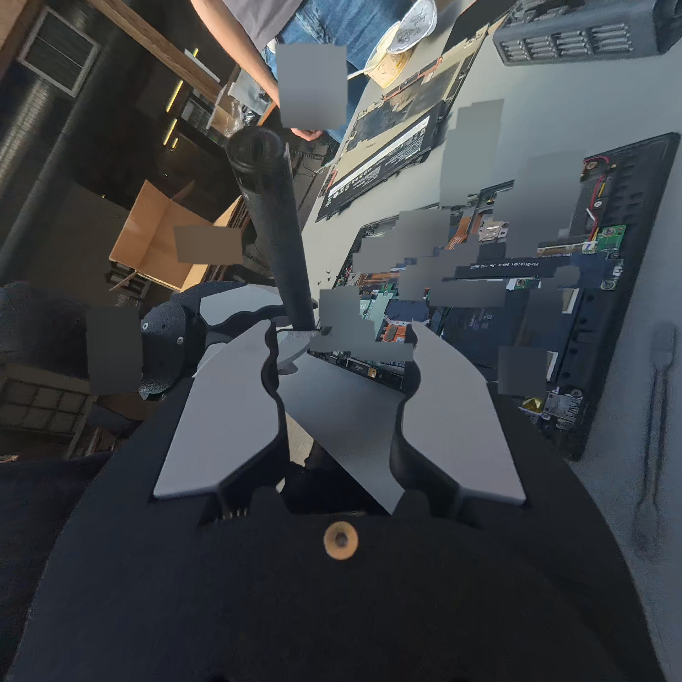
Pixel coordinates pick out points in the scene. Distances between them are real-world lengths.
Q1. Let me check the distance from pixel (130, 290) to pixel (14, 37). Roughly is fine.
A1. 294 centimetres

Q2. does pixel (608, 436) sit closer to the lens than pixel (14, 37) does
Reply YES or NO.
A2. YES

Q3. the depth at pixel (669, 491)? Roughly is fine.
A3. 13 centimetres

